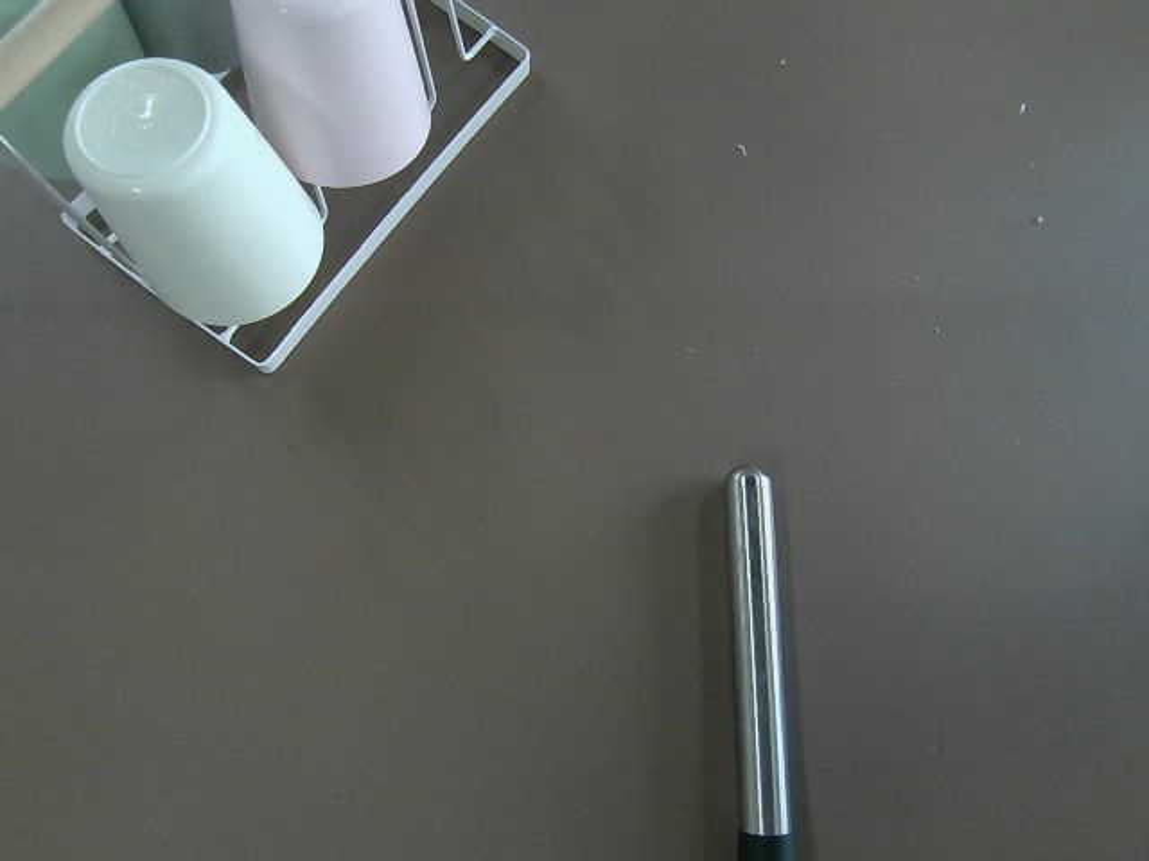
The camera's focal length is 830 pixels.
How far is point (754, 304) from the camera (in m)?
0.46
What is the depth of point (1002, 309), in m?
0.47
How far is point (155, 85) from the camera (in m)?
0.28
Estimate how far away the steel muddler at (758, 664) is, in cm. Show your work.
True size ≈ 2.3 cm
Edge pixels: (735, 665), (784, 663)
Size in the image = √((784 - 735)² + (665 - 663)²) = 49 px
Distance = focal length × true size / size in the image = 830 × 2.3 / 49 = 39.0 cm
